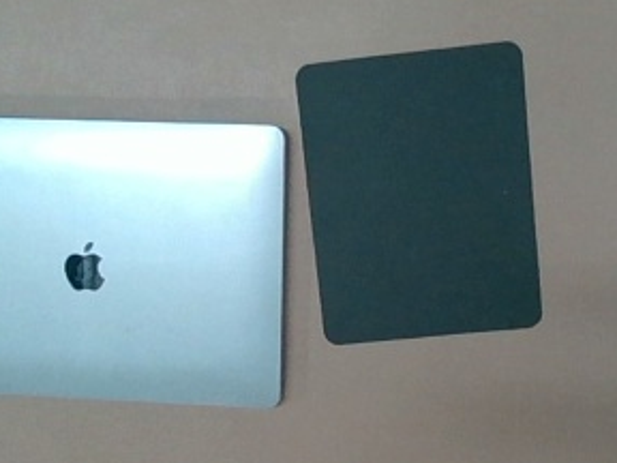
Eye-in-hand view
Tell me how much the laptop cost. Can't tell from the photo.
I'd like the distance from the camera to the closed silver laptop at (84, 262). 25.0 inches
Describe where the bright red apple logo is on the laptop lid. The apple logo on the lid is dark, not bright red, and it's toward the left of the photo.
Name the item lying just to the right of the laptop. A dark rectangular mat.
